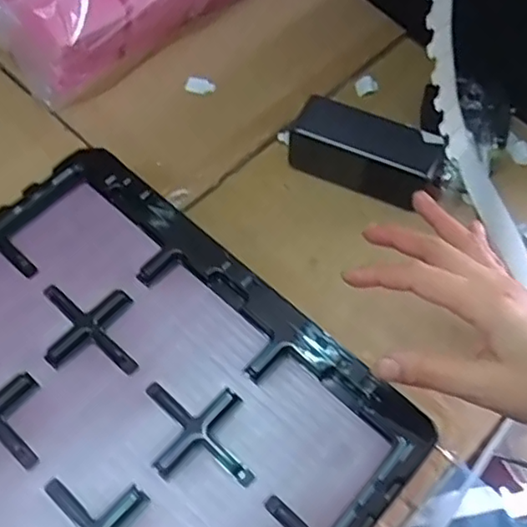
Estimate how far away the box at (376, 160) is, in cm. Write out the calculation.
Opposite edges: (289, 126), (440, 180)
Actual span: about 14.5 cm
Apparent span = sqrt((440 - 289)^2 + (180 - 126)^2) = 160 px
Focal length: about 620 px
Distance = focal length * actual span / apparent span = 620 * 14.5 / 160 = 56.2 cm
